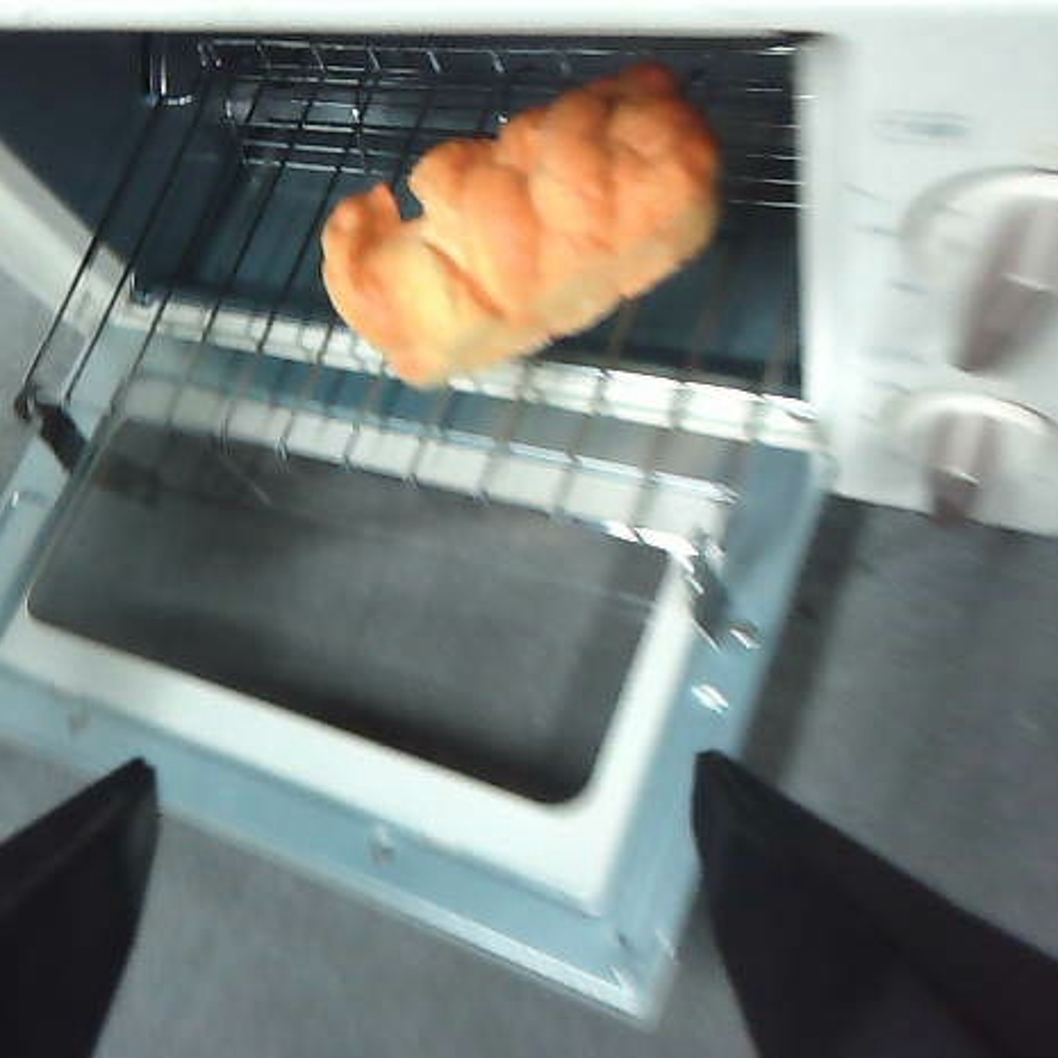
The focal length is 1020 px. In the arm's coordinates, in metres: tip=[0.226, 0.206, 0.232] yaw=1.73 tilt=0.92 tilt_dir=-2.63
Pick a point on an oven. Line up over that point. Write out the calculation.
Oven: at (424, 642)
Where the gripper would land: (688, 943)
Offset right in the picture ≈ -0.086 m
Offset up in the picture ≈ 0.104 m
Picture right, in the arm's axes = (cos(yaw), sin(yaw)) = (cos(1.73), sin(1.73)) = (-0.159, 0.987)
Picture up, in the arm's axes = (-sin(yaw), cos(yaw)) = (-0.987, -0.159)
Move = offset right × picture right + offset up × picture up = -0.086 × (-0.159, 0.987) + 0.104 × (-0.987, -0.159) = (-0.089, -0.101) m
Goal = tip + move = (0.226, 0.206) + (-0.089, -0.101) = (0.137, 0.105) m
Length of the move = √((-0.089)² + (-0.101)²) = 0.135 m
Lined up before moving (within 0.02 m)? 0.135 ≥ 0.02, so no
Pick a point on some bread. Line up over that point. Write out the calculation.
Bread: at (560, 217)
Where the gripper would land: (688, 943)
Offset right in the picture ≈ 0.003 m
Offset up in the picture ≈ 0.162 m
Picture right, in the arm's axes = (cos(yaw), sin(yaw)) = (cos(1.73), sin(1.73)) = (-0.159, 0.987)
Picture up, in the arm's axes = (-sin(yaw), cos(yaw)) = (-0.987, -0.159)
Move = offset right × picture right + offset up × picture up = 0.003 × (-0.159, 0.987) + 0.162 × (-0.987, -0.159) = (-0.160, -0.023) m
Goal = tip + move = (0.226, 0.206) + (-0.160, -0.023) = (0.066, 0.183) m
Length of the move = √((-0.160)² + (-0.023)²) = 0.162 m
Lined up before moving (within 0.02 m)? 0.162 ≥ 0.02, so no
